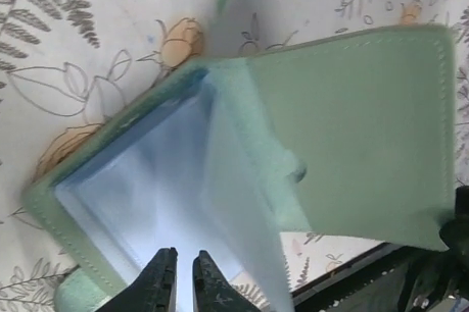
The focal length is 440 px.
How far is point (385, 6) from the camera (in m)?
0.209
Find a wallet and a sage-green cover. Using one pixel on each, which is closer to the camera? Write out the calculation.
Wallet: pixel (290, 139), depth ≈ 17.3 cm
Sage-green cover: pixel (344, 98), depth ≈ 15.1 cm
Compare the depths: 15.1 < 17.3
Closer: sage-green cover
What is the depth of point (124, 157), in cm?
15.3
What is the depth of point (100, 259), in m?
0.173
